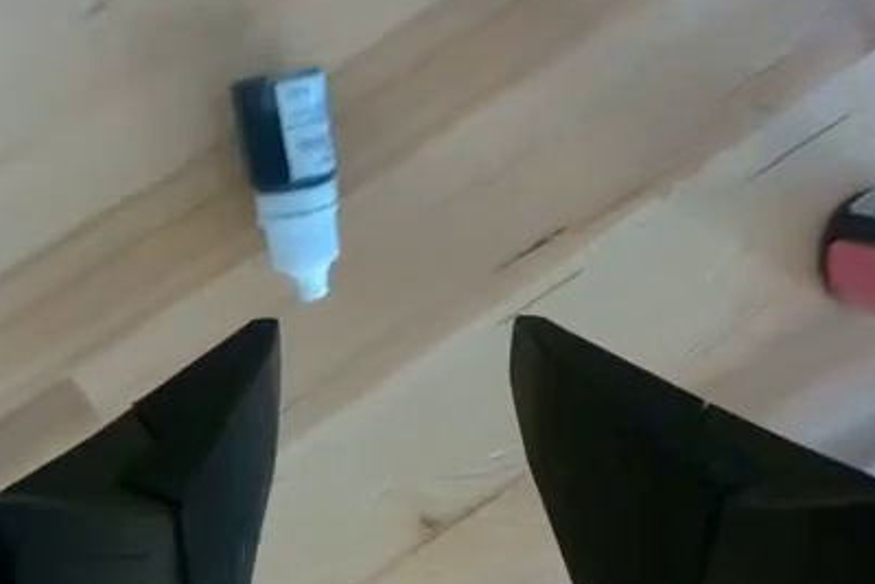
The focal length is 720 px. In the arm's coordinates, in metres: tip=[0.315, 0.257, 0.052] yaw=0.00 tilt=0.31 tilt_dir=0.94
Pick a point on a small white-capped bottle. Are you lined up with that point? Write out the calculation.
Small white-capped bottle: pixel (283, 99)
Spot straight below the gripper: (341, 289)
Offset right in the picture ≈ -0.016 m
Offset up in the picture ≈ 0.041 m
Picture right, in the arm's axes = (cos(yaw), sin(yaw)) = (cos(0.00), sin(0.00)) = (1.000, 0.000)
Picture up, in the arm's axes = (-sin(yaw), cos(yaw)) = (0.000, 1.000)
Move = offset right × picture right + offset up × picture up = -0.016 × (1.000, 0.000) + 0.041 × (0.000, 1.000) = (-0.016, 0.041) m
Target = tip + move = (0.315, 0.257) + (-0.016, 0.041) = (0.299, 0.298) m
Distance to move = √((-0.016)² + 0.041²) = 0.044 m
Lined up (within 0.02 m)? 0.044 ≥ 0.02, so no
